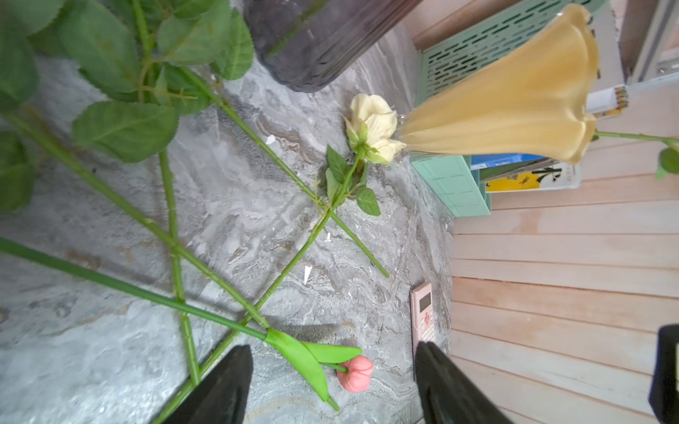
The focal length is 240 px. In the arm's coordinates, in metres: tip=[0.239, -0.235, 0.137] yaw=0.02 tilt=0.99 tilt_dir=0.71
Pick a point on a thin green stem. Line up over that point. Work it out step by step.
Thin green stem: pixel (102, 280)
Where the gripper would land: (206, 301)
Gap right in the picture ≈ -0.058 m
Gap up in the picture ≈ 0.022 m
Picture right, in the arm's axes = (cos(yaw), sin(yaw)) = (cos(0.02), sin(0.02)) = (1.000, 0.020)
Picture up, in the arm's axes = (-sin(yaw), cos(yaw)) = (-0.020, 1.000)
Move = gap right · picture right + gap up · picture up = -0.058 · (1.000, 0.020) + 0.022 · (-0.020, 1.000) = (-0.058, 0.021) m
New position = tip + move = (0.239, -0.235) + (-0.058, 0.021) = (0.181, -0.214) m
Distance to move = √((-0.058)² + 0.021²) = 0.062 m
Already lined up (within 0.02 m)? 0.062 ≥ 0.02, so no
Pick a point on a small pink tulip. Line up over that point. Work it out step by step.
Small pink tulip: pixel (354, 380)
Where the gripper would land: (206, 301)
Gap right in the picture ≈ 0.146 m
Gap up in the picture ≈ -0.102 m
Picture right, in the arm's axes = (cos(yaw), sin(yaw)) = (cos(0.02), sin(0.02)) = (1.000, 0.020)
Picture up, in the arm's axes = (-sin(yaw), cos(yaw)) = (-0.020, 1.000)
Move = gap right · picture right + gap up · picture up = 0.146 · (1.000, 0.020) + (-0.102) · (-0.020, 1.000) = (0.148, -0.099) m
New position = tip + move = (0.239, -0.235) + (0.148, -0.099) = (0.387, -0.334) m
Distance to move = √(0.148² + (-0.099)²) = 0.178 m
Already lined up (within 0.02 m)? 0.178 ≥ 0.02, so no
